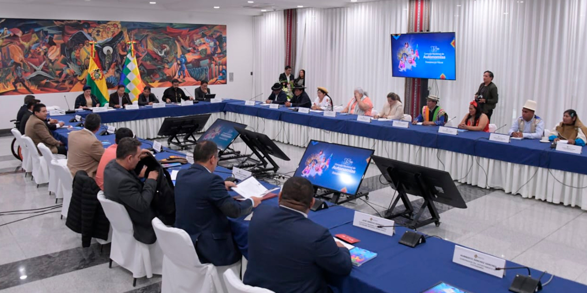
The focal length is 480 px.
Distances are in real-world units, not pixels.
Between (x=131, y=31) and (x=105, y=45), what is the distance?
28.9 inches

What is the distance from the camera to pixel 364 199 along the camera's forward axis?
533cm

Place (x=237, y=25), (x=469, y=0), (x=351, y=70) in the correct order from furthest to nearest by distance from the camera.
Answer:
1. (x=237, y=25)
2. (x=351, y=70)
3. (x=469, y=0)

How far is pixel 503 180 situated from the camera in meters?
5.51

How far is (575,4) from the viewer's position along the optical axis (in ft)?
23.0

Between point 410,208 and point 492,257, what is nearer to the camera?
point 492,257

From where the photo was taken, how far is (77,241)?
4230mm

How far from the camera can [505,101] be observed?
8.02 meters

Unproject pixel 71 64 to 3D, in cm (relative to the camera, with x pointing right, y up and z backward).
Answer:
(-489, 180, -1048)

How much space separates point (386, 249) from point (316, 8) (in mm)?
9471

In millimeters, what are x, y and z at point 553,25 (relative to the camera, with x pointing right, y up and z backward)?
(3983, 1853, -7301)

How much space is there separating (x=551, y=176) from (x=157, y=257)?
4063 mm

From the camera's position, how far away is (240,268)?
9.86 feet

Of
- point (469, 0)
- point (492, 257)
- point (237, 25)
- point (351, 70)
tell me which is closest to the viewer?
point (492, 257)

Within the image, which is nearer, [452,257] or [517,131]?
[452,257]

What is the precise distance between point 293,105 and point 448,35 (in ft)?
9.82

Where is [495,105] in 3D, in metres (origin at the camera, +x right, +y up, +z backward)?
(3.44, 0.69, -8.09)

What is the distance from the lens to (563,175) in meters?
4.94

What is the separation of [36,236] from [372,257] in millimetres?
3381

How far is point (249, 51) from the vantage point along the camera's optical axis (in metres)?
13.6

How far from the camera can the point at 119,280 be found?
11.5 ft

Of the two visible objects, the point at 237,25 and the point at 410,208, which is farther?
the point at 237,25

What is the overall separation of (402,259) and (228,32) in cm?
1149
